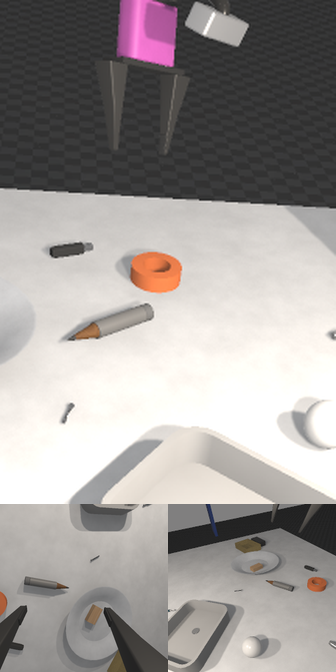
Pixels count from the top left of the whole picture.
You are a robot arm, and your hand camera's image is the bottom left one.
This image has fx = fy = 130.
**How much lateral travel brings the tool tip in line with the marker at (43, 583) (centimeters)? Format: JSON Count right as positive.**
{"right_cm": -5.3}

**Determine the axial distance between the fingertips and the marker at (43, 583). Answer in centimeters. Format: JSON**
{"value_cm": 16.8}

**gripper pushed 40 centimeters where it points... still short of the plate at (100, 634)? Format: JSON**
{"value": false}

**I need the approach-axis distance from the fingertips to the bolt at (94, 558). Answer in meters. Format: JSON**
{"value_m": 0.242}

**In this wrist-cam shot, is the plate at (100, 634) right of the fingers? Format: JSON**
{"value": true}

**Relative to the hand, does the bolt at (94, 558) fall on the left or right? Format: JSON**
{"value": "right"}

